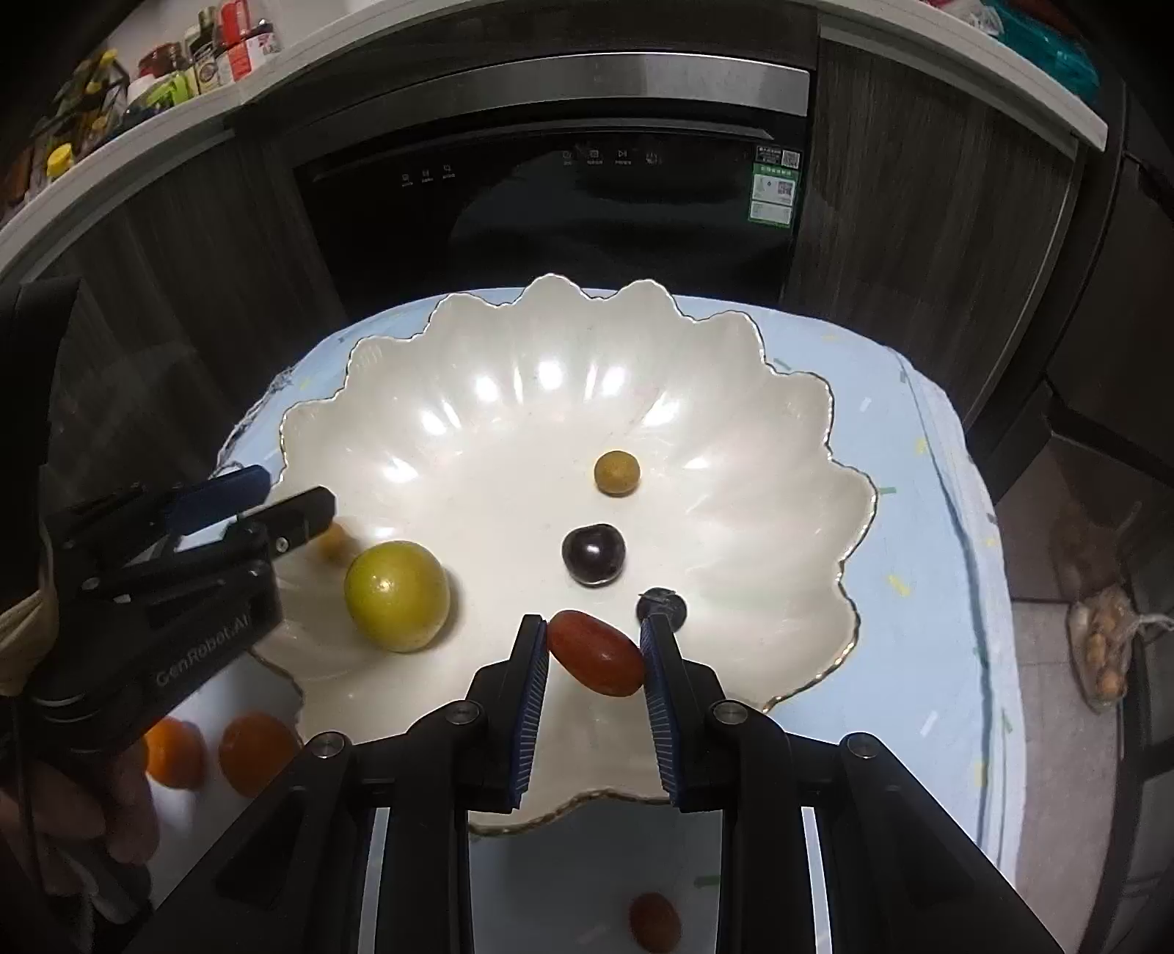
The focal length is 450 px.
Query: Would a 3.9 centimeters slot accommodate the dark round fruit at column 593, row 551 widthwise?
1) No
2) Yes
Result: 2
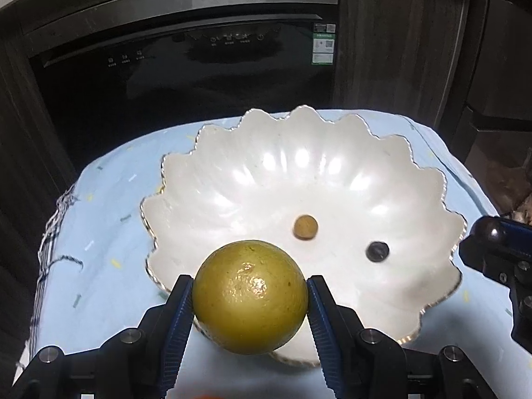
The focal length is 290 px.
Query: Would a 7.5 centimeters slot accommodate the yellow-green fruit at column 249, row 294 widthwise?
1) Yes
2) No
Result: 1
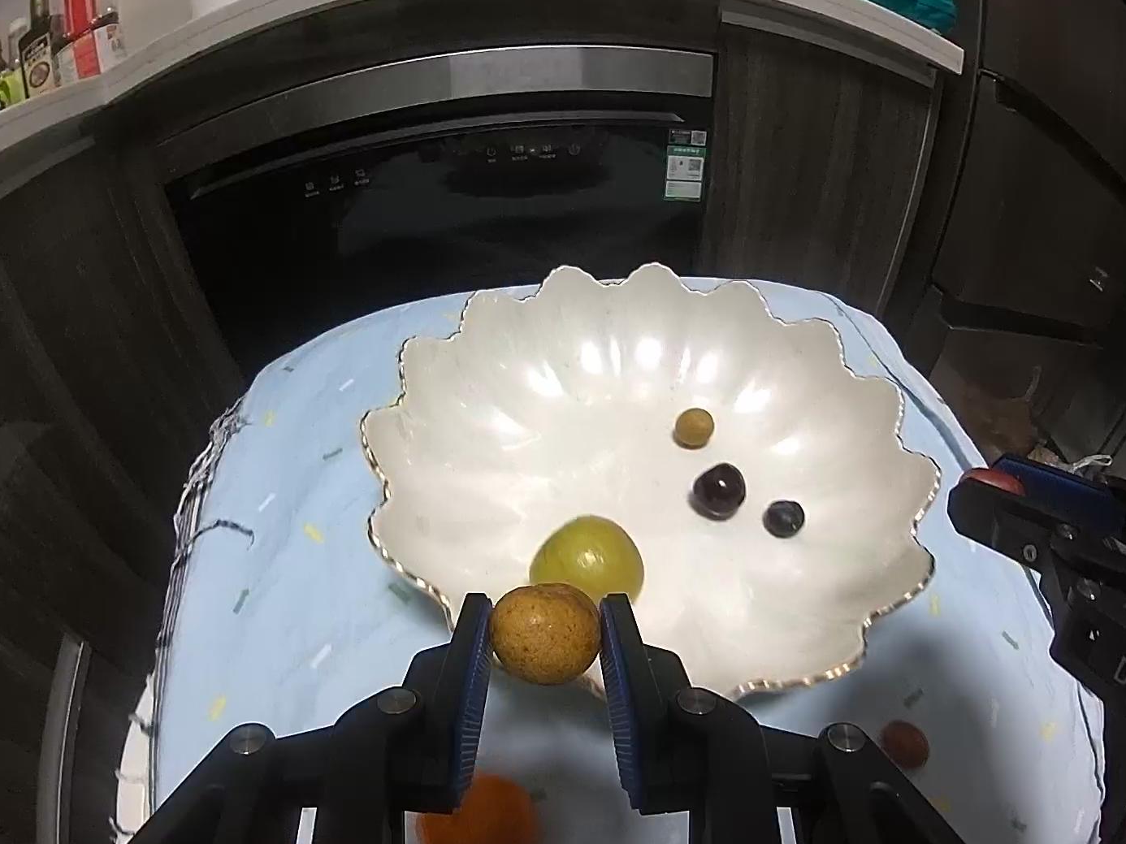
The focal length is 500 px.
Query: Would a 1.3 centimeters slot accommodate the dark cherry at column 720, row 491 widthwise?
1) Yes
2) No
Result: 2
